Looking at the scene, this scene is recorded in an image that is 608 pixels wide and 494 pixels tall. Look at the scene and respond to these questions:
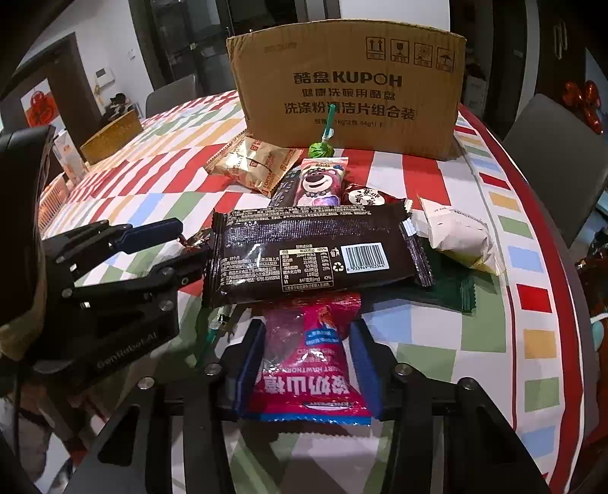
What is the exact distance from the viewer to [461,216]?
0.123 meters

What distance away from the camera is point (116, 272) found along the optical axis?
7.03 inches

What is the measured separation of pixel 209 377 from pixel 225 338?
0.064 m

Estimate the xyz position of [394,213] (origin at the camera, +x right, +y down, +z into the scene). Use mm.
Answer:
(57, -32, 144)

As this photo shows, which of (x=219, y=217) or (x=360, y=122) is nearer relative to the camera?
(x=219, y=217)

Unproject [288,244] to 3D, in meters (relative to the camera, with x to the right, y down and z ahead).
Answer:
(-0.010, -0.009, 0.124)

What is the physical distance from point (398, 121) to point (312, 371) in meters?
0.233

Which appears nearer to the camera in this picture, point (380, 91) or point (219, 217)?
point (219, 217)

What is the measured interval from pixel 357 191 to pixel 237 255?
0.101 metres

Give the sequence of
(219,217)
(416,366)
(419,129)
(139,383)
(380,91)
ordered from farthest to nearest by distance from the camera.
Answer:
(419,129) > (380,91) > (219,217) > (416,366) > (139,383)

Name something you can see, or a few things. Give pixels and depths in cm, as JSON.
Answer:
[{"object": "long dark-brown packet", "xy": [315, 257], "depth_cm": 12.1}, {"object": "checked tablecloth", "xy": [437, 182], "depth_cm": 19.5}, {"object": "white wrapped cake", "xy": [458, 236], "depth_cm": 11.5}, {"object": "bear-print bar", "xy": [317, 182], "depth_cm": 17.0}, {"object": "red hawthorn pouch", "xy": [310, 376], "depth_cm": 8.7}, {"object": "gold biscuit pack", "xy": [255, 163], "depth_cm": 19.8}]

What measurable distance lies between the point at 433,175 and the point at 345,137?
0.103 metres

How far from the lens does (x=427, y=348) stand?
0.114 metres

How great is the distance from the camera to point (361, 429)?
93 millimetres

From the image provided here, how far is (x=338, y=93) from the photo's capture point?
185 millimetres

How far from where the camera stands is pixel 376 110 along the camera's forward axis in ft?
0.627

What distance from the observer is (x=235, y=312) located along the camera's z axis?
14.2cm

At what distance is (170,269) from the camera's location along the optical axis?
0.374 ft
